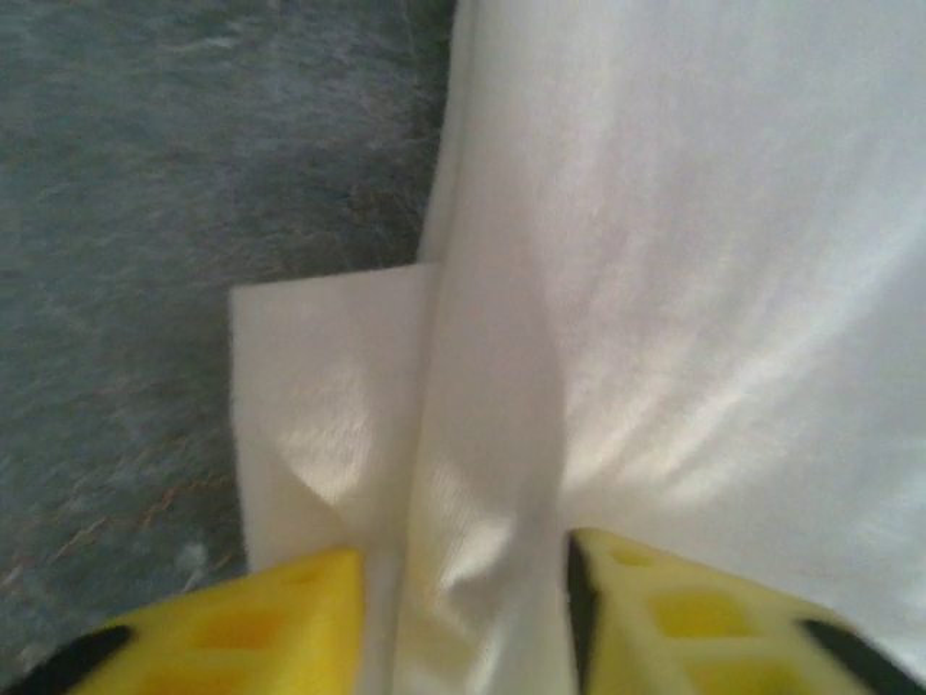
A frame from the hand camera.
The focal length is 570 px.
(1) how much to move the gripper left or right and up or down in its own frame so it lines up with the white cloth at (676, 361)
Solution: right: 4.2cm, up: 2.1cm
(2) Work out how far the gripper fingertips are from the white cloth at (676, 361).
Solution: 5.6cm
